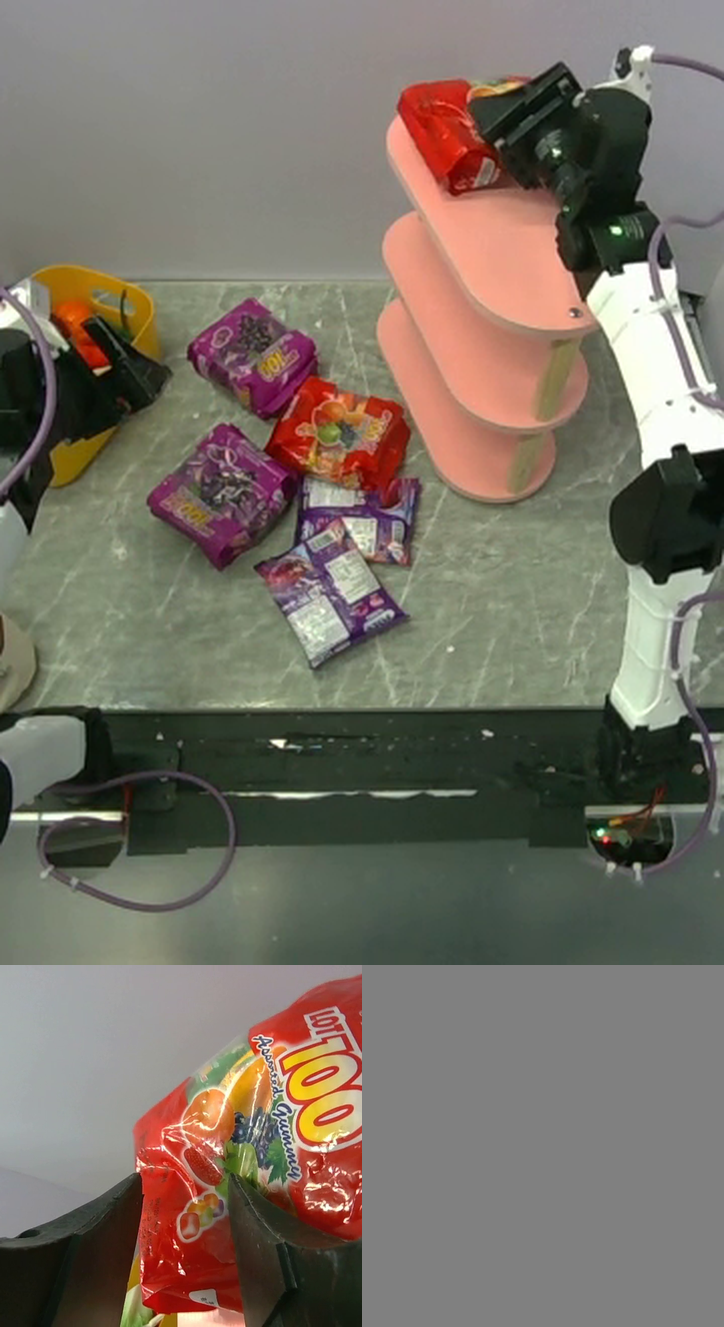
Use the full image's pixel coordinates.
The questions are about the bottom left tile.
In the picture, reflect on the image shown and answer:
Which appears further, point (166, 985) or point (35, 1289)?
point (166, 985)

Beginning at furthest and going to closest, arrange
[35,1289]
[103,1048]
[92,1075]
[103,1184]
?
1. [103,1184]
2. [92,1075]
3. [103,1048]
4. [35,1289]

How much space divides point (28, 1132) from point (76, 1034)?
31.2cm

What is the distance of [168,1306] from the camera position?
0.535ft

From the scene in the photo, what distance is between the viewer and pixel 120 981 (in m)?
0.286

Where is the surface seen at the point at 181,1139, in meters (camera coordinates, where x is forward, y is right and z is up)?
(0.167, 0.000, 0.004)

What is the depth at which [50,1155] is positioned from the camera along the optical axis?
676 millimetres

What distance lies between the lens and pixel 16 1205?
755 mm

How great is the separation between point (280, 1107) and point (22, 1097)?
1.567ft

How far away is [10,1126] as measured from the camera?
58.1 centimetres

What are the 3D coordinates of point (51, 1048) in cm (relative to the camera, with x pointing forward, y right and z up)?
(38.4, -16.5, 12.5)

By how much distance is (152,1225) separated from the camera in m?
0.168

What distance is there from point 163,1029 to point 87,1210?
0.279 m

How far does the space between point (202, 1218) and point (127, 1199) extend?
0.166ft

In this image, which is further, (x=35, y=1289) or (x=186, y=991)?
(x=186, y=991)

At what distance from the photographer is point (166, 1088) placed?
0.417 m

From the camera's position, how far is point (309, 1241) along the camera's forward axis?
2.56 inches
